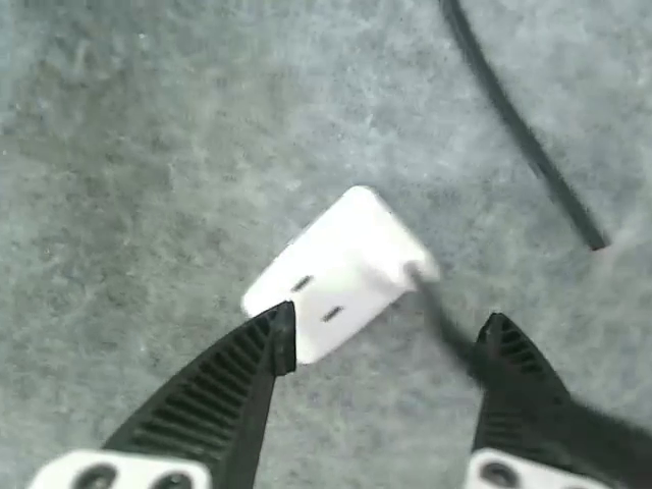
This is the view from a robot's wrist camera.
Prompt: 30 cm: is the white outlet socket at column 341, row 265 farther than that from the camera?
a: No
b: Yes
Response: a: No

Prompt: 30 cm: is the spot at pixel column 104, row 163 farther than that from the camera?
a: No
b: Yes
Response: a: No

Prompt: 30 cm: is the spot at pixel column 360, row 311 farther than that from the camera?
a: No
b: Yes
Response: a: No

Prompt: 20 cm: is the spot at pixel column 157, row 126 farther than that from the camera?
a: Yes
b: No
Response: b: No

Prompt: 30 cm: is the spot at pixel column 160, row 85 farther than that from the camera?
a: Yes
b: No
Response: b: No

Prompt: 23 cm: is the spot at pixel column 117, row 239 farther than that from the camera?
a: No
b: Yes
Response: a: No

